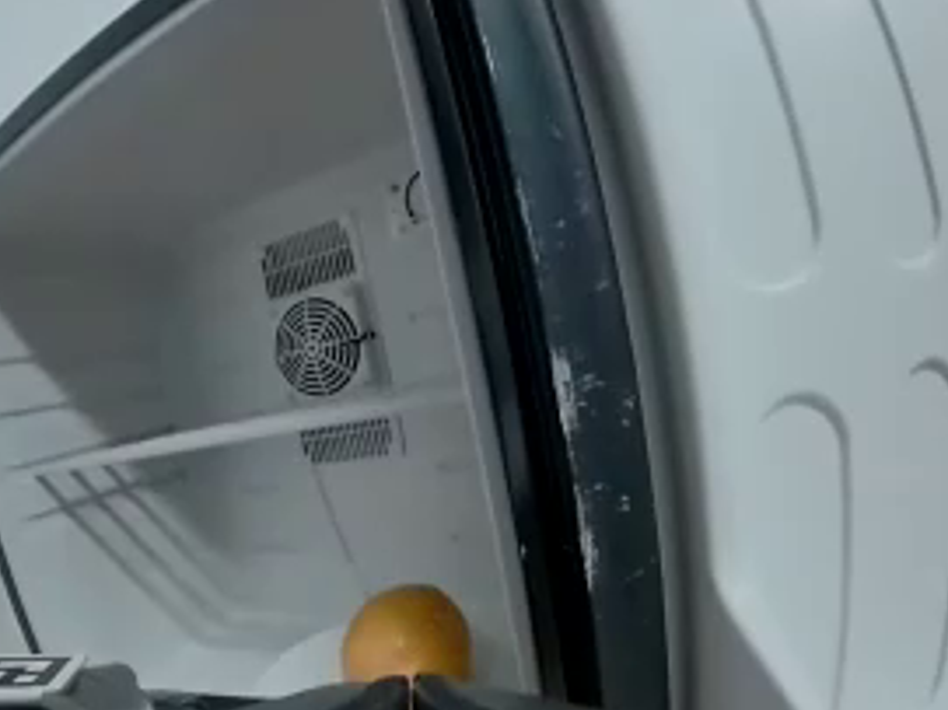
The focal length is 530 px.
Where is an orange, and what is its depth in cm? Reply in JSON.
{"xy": [407, 638], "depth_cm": 25.1}
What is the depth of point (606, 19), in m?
0.10
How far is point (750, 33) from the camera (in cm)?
11.6
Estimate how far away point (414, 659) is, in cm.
24.5
